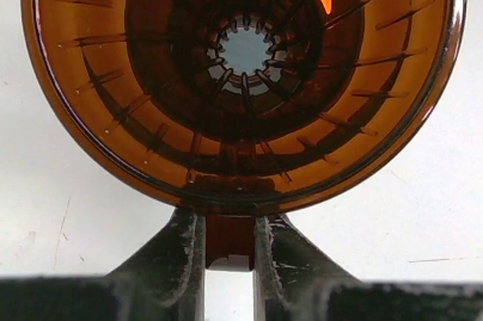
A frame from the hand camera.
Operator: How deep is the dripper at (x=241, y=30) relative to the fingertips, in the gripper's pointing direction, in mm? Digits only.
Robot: 71
